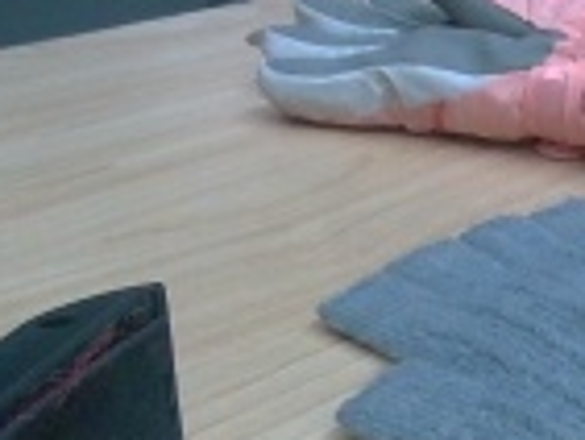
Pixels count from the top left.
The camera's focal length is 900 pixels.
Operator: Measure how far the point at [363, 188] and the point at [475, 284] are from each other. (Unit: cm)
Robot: ~9.2 cm
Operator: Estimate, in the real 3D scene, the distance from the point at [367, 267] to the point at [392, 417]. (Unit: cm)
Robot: ~8.0 cm
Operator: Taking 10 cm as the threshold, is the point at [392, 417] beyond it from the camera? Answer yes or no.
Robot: yes
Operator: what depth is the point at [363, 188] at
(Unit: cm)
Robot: ~32.0 cm
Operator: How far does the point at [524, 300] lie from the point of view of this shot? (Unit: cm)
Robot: ~22.4 cm
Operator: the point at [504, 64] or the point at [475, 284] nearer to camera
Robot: the point at [475, 284]
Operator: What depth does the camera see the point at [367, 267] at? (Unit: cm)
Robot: ~27.0 cm
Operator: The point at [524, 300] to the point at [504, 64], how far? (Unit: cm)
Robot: ~13.2 cm
